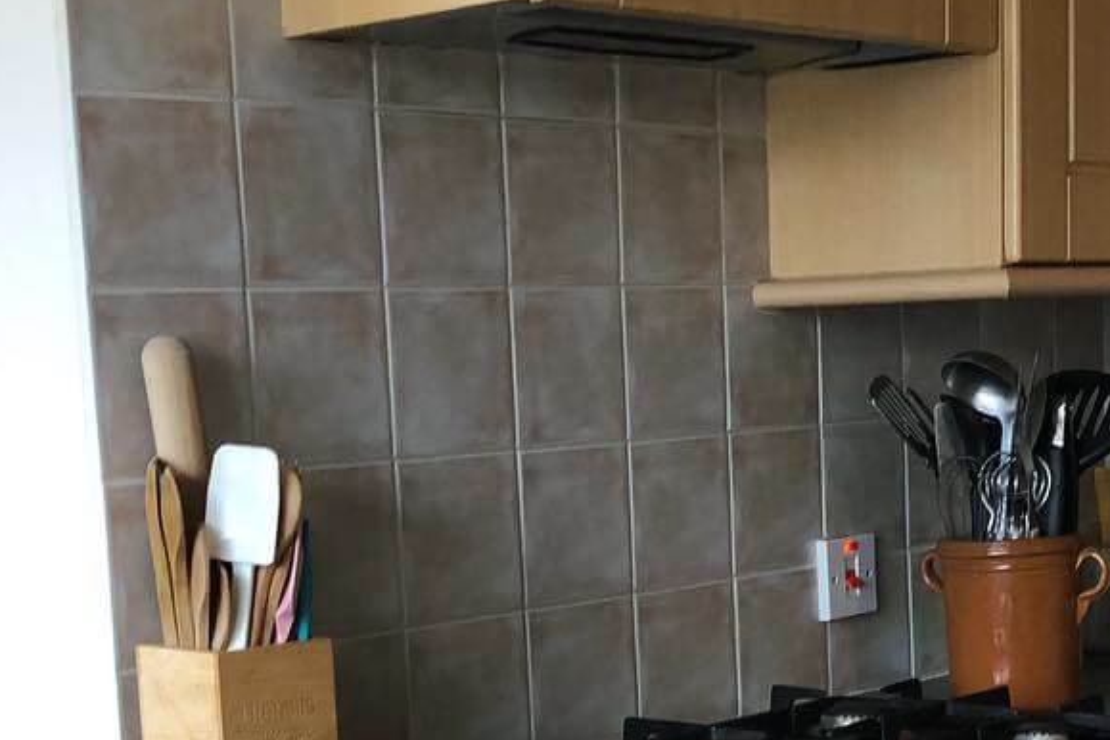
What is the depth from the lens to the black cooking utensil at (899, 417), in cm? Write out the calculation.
Edge pixels: (869, 384), (938, 471)
True span across the view ≈ 12.3 cm
Span in pixels = √((938 − 869)² + (471 − 384)²) = 111 px
Focal length ≈ 2200 px
Depth = focal length × true span ÷ span in pixels = 2200 × 12.3 ÷ 111 = 243.8 cm
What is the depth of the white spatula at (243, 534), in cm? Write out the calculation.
Edge pixels: (248, 445), (232, 648)
True span across the view ≈ 16.1 cm
Span in pixels = √((248 − 232)² + (648 − 445)²) = 204 px
Depth = focal length × true span ÷ span in pixels = 2200 × 16.1 ÷ 204 = 173.6 cm
